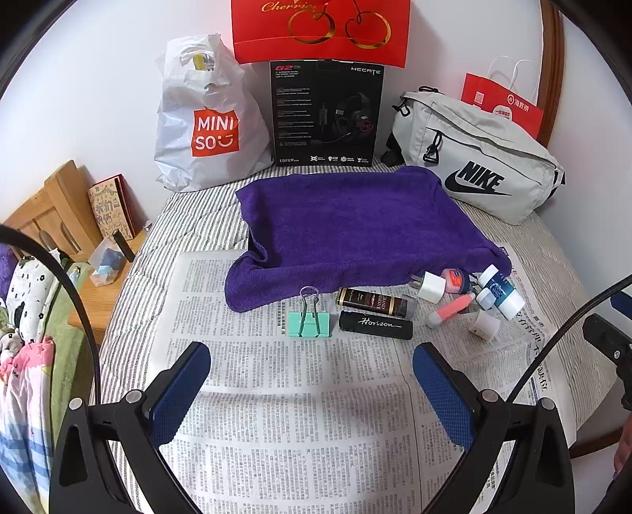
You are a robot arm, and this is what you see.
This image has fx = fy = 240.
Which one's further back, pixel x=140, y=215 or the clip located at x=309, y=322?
Pixel x=140, y=215.
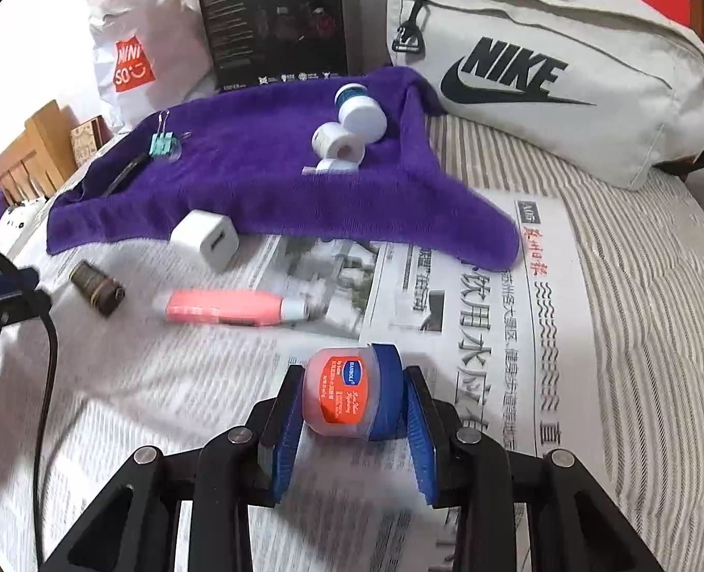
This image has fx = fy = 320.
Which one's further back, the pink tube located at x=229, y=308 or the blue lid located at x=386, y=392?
The pink tube.
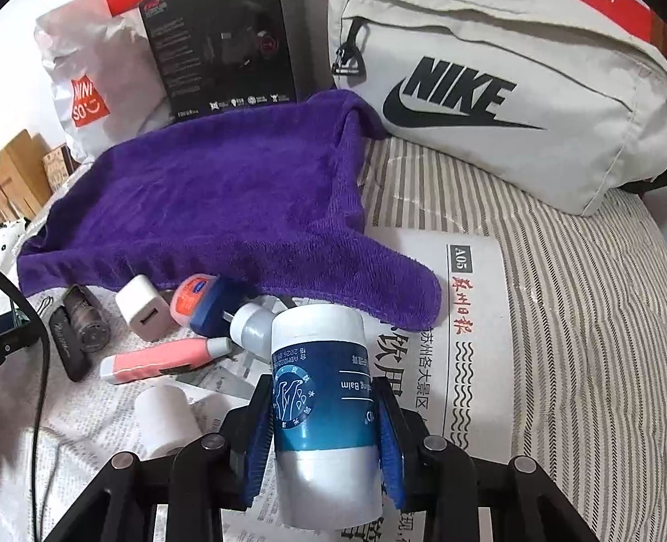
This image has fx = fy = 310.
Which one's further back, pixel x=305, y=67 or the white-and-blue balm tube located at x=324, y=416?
Pixel x=305, y=67.
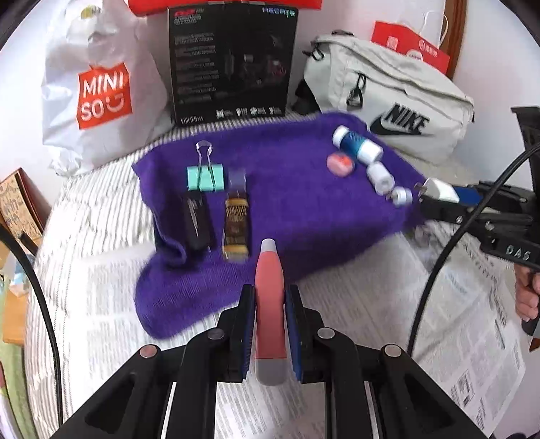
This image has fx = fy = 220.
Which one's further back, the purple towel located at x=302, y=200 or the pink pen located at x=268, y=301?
The purple towel.
